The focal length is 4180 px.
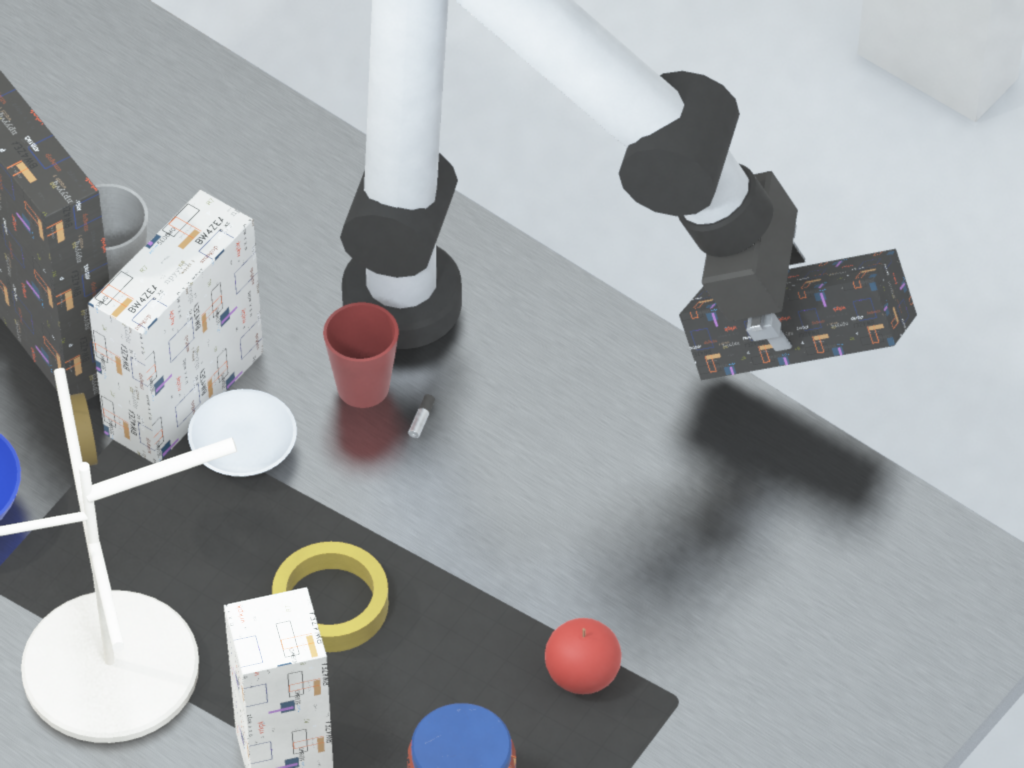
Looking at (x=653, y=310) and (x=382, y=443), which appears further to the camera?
(x=653, y=310)

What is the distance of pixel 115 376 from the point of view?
365.8 cm

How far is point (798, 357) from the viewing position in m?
3.677

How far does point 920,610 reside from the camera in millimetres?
3631

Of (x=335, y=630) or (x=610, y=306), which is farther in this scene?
(x=610, y=306)

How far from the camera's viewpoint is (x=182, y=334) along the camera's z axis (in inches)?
143.42

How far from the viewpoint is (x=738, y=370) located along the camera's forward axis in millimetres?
3705

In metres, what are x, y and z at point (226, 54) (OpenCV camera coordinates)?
(-0.275, -0.317, 4.026)

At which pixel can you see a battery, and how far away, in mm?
[421,416], 3746 mm

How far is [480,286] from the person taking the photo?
3.851 metres

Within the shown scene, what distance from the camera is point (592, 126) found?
480.8cm

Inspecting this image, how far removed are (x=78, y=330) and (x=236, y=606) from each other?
1.317 ft

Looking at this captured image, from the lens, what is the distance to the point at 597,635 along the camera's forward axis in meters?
3.543

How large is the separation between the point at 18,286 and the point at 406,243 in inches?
13.78

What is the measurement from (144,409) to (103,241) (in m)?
0.156

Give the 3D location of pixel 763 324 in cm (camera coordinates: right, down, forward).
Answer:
(21.8, -5.2, 361.9)

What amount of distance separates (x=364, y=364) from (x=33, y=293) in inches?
11.76

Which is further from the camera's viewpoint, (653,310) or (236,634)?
(653,310)
